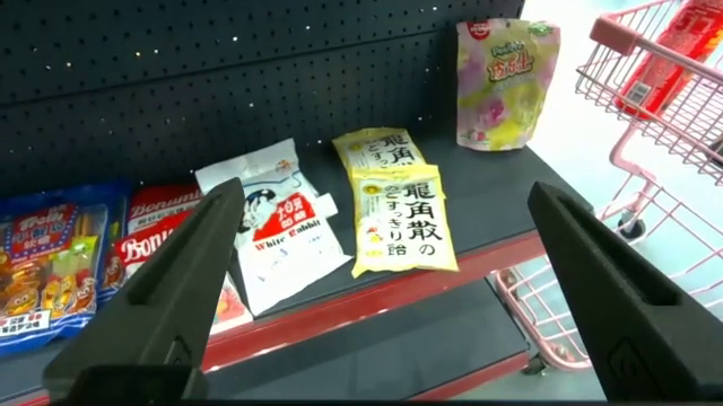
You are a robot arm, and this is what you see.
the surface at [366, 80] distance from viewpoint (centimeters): 59
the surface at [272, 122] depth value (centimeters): 58
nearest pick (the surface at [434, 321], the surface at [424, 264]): surface at [424, 264]
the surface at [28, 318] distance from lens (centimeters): 40
